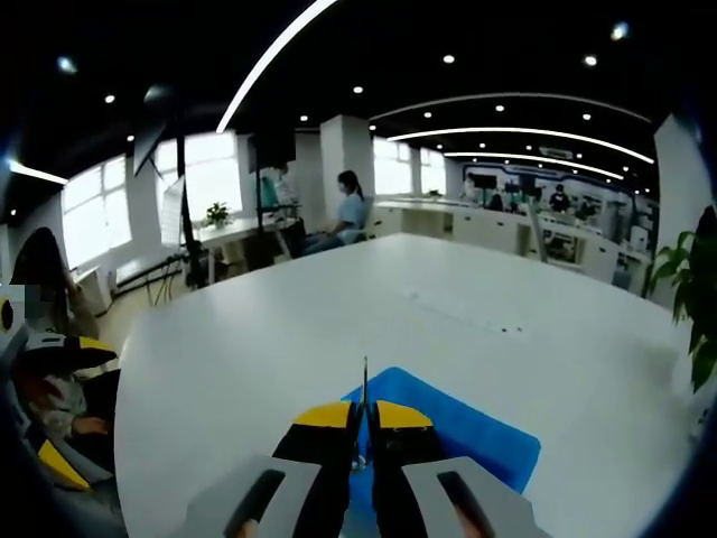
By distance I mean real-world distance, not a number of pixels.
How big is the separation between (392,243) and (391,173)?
4.669 metres

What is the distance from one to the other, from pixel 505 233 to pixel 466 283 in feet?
6.789

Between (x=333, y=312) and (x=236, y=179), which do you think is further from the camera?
(x=236, y=179)

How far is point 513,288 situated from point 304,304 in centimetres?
50.1

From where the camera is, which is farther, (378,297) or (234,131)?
(234,131)

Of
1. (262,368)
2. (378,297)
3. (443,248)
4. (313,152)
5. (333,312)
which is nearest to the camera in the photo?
(262,368)

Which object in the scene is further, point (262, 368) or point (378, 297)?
point (378, 297)

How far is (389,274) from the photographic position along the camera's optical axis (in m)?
0.628

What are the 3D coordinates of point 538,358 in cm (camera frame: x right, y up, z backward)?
(26.9, -11.1, -27.5)

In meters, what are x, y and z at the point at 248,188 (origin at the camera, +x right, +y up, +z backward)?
(-2.019, 1.715, -3.605)

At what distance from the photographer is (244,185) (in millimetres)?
3565

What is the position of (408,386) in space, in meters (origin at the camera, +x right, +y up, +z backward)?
(0.045, -0.097, -0.212)

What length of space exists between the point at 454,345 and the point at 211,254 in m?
2.019

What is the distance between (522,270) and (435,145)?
5646 millimetres

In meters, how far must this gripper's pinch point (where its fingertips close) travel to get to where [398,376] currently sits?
0.102

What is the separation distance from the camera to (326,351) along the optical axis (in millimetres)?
339

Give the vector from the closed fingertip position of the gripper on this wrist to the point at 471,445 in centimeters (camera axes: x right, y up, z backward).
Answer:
(9.5, -8.4, -3.7)

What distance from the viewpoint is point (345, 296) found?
51.3 cm

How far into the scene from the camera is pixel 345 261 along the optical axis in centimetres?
74.4

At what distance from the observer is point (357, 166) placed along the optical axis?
3.585 m

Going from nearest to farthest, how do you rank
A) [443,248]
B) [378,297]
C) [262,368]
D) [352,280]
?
1. [262,368]
2. [378,297]
3. [352,280]
4. [443,248]

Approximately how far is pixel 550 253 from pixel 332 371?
4565 mm

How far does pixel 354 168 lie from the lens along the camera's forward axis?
140.39 inches

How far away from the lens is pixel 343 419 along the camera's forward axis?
8.2cm

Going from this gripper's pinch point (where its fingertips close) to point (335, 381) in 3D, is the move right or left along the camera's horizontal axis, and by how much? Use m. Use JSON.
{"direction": "left", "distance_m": 0.037}

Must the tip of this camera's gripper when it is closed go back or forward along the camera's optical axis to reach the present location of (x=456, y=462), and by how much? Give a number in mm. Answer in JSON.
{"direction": "back", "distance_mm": 74}

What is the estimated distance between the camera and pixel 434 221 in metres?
3.396
